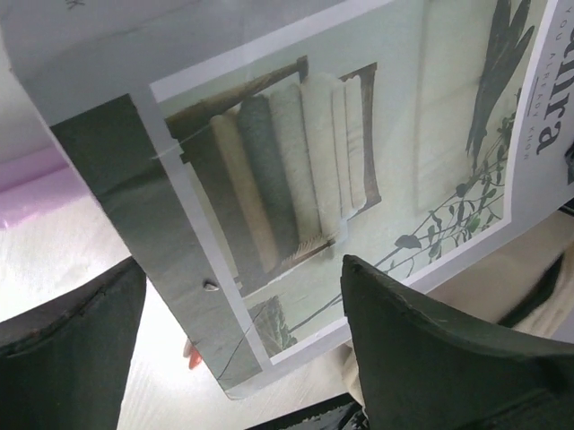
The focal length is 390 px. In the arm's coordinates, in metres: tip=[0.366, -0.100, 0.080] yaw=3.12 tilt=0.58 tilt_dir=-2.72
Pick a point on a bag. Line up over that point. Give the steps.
Bag: pixel (528, 269)
Where the gripper would land: (242, 262)
Gap right in the image: about 0.258 m
Gap up in the image: about -0.118 m
Image right, in the arm's axes = (cos(yaw), sin(yaw)) = (cos(3.12), sin(3.12)) = (-1.000, 0.022)
Image up, in the arm's axes = (-sin(yaw), cos(yaw)) = (-0.022, -1.000)
Move = gap right * image right + gap up * image up = 0.258 * (-1.000, 0.022) + (-0.118) * (-0.022, -1.000) = (-0.255, 0.124) m
New position = tip + move = (0.366, -0.100) + (-0.255, 0.124) = (0.111, 0.024) m
Length of the move = sqrt((-0.255)^2 + 0.124^2) = 0.284 m
Lined up before moving (within 0.02 m)? 0.284 >= 0.02, so no
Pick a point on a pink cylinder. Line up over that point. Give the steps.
Pink cylinder: pixel (22, 188)
Where the gripper would land: (242, 262)
Gap right in the image: about -0.064 m
Gap up in the image: about 0.028 m
Image right, in the arm's axes = (cos(yaw), sin(yaw)) = (cos(3.12), sin(3.12)) = (-1.000, 0.022)
Image up, in the arm's axes = (-sin(yaw), cos(yaw)) = (-0.022, -1.000)
Move = gap right * image right + gap up * image up = -0.064 * (-1.000, 0.022) + 0.028 * (-0.022, -1.000) = (0.063, -0.029) m
New position = tip + move = (0.366, -0.100) + (0.063, -0.029) = (0.429, -0.129) m
Length of the move = sqrt(0.063^2 + (-0.029)^2) = 0.069 m
Lined up before moving (within 0.02 m)? 0.069 >= 0.02, so no
